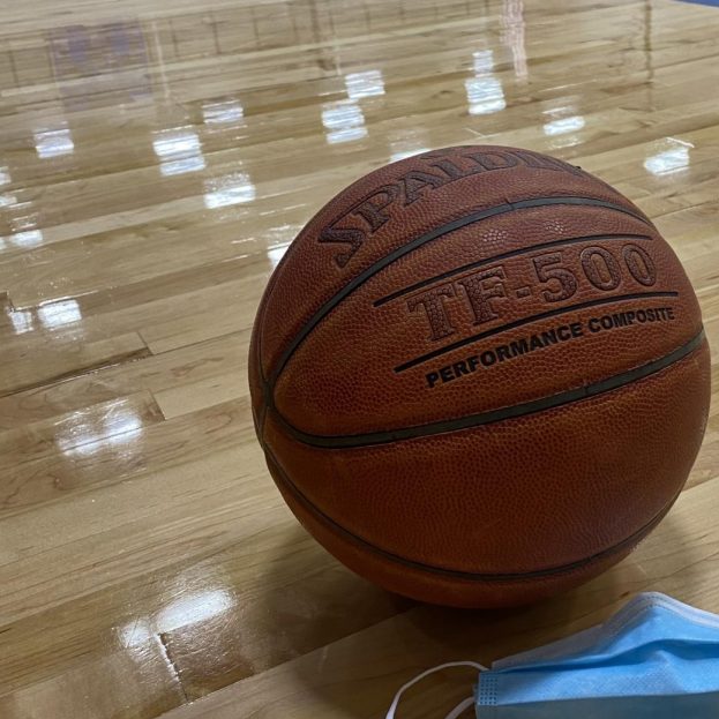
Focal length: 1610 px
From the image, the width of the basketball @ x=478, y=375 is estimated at 226 mm.
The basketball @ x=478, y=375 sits 764 mm from the camera.
